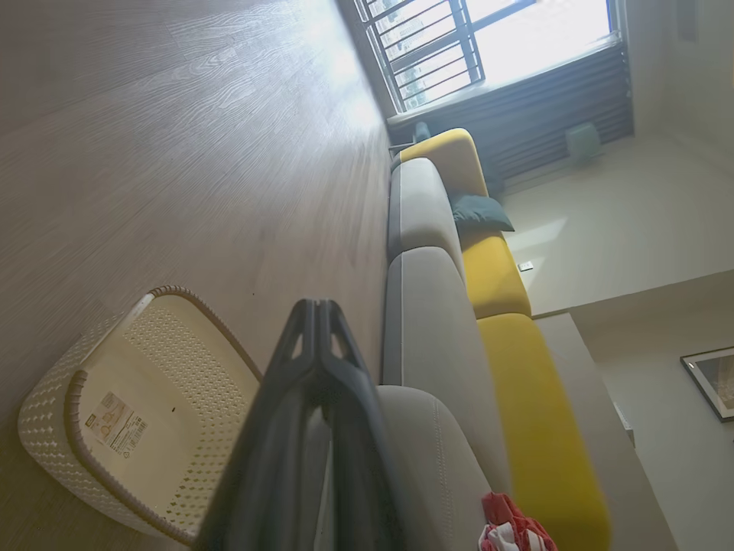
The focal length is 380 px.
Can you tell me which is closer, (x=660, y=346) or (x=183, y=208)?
(x=183, y=208)

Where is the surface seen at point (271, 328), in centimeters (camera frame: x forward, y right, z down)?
(88.2, -23.3, 12.8)

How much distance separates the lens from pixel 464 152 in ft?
9.403

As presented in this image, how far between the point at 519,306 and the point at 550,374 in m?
0.493

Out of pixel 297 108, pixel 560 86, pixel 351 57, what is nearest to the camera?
pixel 297 108

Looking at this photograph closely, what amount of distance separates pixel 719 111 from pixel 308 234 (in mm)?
3401

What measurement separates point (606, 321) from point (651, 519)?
1250mm

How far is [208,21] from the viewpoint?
1.003 m

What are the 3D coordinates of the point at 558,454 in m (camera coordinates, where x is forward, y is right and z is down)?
(1.529, 0.735, 0.692)

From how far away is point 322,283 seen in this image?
122.8cm

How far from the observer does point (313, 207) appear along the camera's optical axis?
1.335m

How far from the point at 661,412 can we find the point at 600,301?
2.141 ft

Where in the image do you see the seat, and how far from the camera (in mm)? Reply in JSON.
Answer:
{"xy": [428, 451], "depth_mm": 706}

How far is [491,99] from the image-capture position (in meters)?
3.391

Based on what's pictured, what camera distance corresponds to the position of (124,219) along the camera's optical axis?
576mm

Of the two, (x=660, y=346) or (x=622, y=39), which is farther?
(x=622, y=39)

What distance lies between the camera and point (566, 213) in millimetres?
3115

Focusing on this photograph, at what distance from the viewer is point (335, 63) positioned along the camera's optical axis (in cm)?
235.0

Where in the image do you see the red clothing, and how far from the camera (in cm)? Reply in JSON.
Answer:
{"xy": [512, 528], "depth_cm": 69.2}

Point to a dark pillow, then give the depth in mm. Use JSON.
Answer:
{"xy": [479, 213], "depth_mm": 2756}
